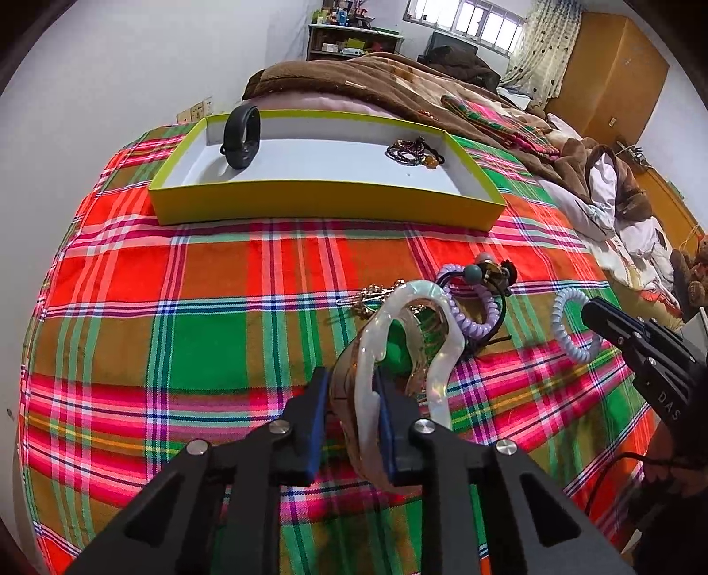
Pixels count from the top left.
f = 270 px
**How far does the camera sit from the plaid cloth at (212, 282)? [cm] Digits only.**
14.5

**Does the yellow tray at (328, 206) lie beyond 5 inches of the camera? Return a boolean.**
true

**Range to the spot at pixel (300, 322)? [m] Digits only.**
0.142

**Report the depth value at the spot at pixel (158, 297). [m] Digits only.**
0.133

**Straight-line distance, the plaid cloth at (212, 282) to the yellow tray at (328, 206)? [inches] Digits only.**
3.5

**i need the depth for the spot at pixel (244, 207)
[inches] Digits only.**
6.4

